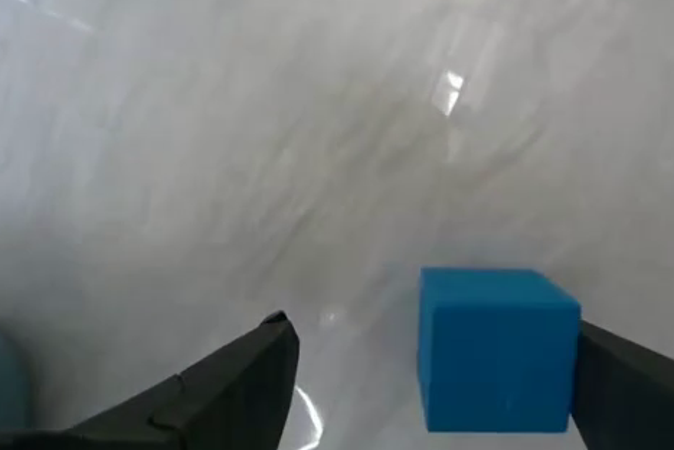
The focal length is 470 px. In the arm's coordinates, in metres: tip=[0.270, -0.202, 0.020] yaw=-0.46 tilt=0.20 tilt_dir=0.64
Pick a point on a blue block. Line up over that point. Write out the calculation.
Blue block: at (499, 315)
Spot straight below the gripper: (428, 335)
Offset right in the image ≈ 0.011 m
Offset up in the image ≈ 0.010 m
Image right, in the arm's axes = (cos(yaw), sin(yaw)) = (cos(-0.46), sin(-0.46)) = (0.896, -0.444)
Image up, in the arm's axes = (-sin(yaw), cos(yaw)) = (0.444, 0.896)
Move = offset right * image right + offset up * image up = 0.011 * (0.896, -0.444) + 0.010 * (0.444, 0.896) = (0.014, 0.004) m
New position = tip + move = (0.270, -0.202) + (0.014, 0.004) = (0.284, -0.198) m
Distance to move = sqrt(0.014^2 + 0.004^2) = 0.015 m
Lined up to begin with (within 0.02 m)? 0.015 < 0.02, so yes
